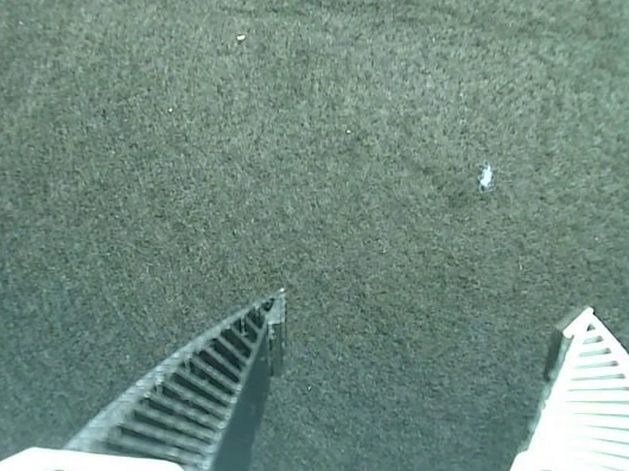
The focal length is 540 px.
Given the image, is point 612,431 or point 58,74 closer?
point 612,431

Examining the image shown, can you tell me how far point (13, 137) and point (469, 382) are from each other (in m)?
0.160

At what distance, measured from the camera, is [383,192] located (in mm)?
155

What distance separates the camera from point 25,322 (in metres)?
0.163

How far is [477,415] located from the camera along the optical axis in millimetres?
139

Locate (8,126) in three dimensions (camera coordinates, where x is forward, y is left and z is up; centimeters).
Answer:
(17.9, 10.0, 3.6)

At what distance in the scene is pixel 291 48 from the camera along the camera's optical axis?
16.9cm

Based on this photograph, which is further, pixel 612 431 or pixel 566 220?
pixel 566 220

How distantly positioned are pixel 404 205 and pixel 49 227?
109 millimetres

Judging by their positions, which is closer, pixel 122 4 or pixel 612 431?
pixel 612 431

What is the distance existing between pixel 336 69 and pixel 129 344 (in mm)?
102

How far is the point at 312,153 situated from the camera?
0.160 meters

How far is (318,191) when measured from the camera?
15.8 centimetres

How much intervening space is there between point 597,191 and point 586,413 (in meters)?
0.074

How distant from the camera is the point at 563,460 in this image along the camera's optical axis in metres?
0.081

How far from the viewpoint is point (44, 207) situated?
6.71 inches

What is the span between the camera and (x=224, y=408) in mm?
96

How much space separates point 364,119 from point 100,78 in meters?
0.089

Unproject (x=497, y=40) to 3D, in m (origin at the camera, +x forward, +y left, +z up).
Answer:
(0.159, -0.055, 0.058)

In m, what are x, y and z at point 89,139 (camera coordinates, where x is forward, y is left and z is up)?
(0.173, 0.072, 0.031)
